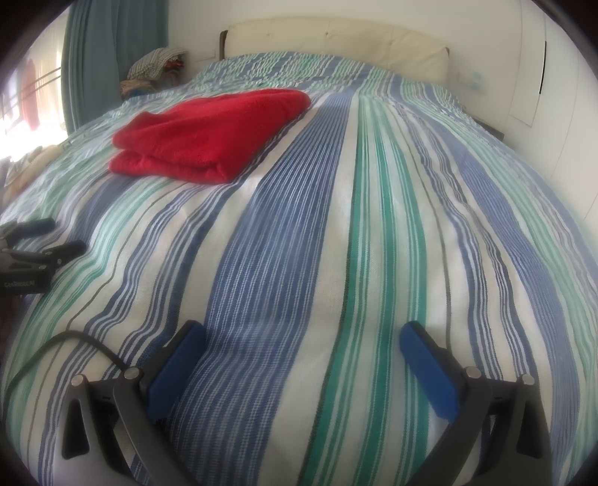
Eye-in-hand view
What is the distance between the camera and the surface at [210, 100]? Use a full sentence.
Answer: The picture puts the surface at [210, 100] at a depth of 26.3 cm.
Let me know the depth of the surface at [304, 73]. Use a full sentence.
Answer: The picture puts the surface at [304, 73] at a depth of 98.7 cm.
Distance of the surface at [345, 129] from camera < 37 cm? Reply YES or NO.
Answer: YES.
